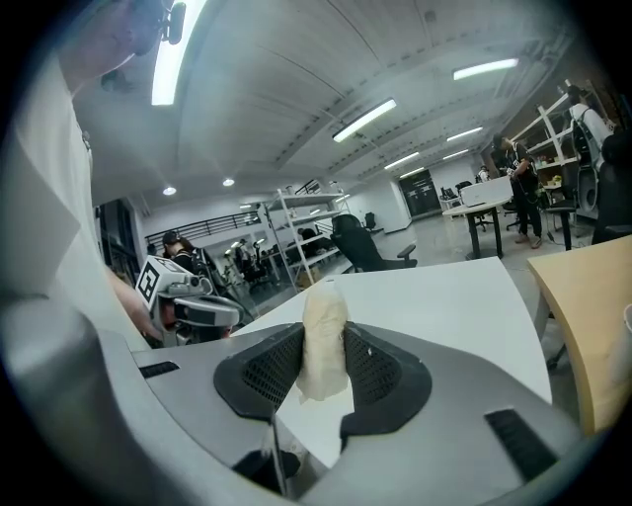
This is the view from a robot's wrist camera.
(1) From where this photo was taken, how far away is pixel x=355, y=318? (Unit: m) Just the number.
Solution: 0.38
(2) Distance of pixel x=327, y=178 relative to pixel x=355, y=318? (Unit: m) Just the number.
Solution: 4.61
(3) Give me the depth of pixel x=353, y=121. (Unit: m) Just the number.
Solution: 1.90
(4) Camera distance of pixel x=304, y=170? (Unit: m) Just the number.
Solution: 3.74
(5) Depth of pixel x=428, y=187 from the viewer? (Unit: m) Just the number.
Solution: 4.50
